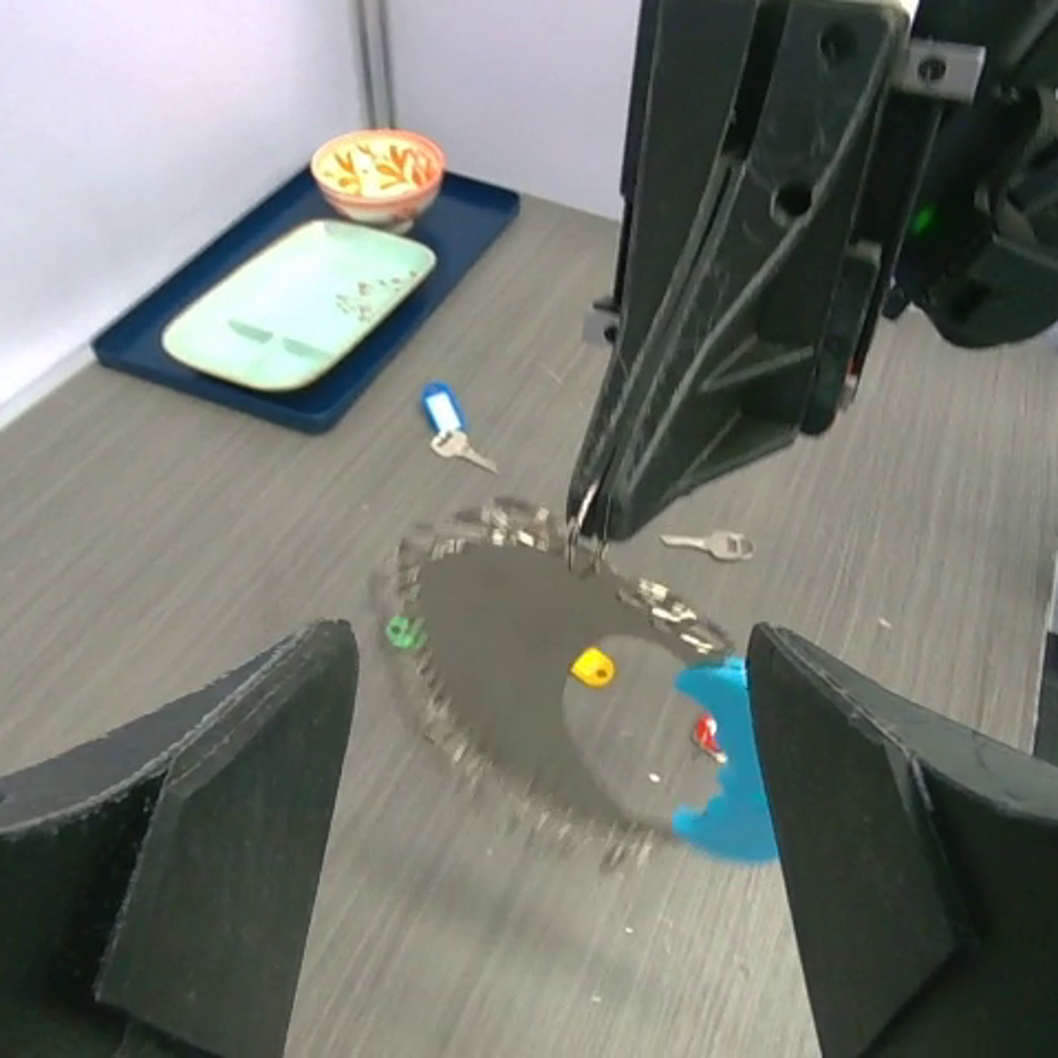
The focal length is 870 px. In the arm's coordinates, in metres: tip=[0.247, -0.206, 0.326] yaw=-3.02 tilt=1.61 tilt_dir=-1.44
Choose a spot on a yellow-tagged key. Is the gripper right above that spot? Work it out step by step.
Yellow-tagged key: at (598, 673)
Spot straight below the gripper: (538, 1040)
Offset right in the image: about 0.031 m
Offset up in the image: about 0.188 m
Image right, in the arm's axes = (cos(yaw), sin(yaw)) = (cos(-3.02), sin(-3.02)) = (-0.993, -0.121)
Image up, in the arm's axes = (-sin(yaw), cos(yaw)) = (0.121, -0.993)
Move = offset right * image right + offset up * image up = 0.031 * (-0.993, -0.121) + 0.188 * (0.121, -0.993) = (-0.008, -0.190) m
Target = tip + move = (0.247, -0.206) + (-0.008, -0.190) = (0.239, -0.396) m
Distance to move = sqrt((-0.008)^2 + (-0.190)^2) = 0.190 m
Lined up (within 0.02 m)? 0.190 >= 0.02, so no
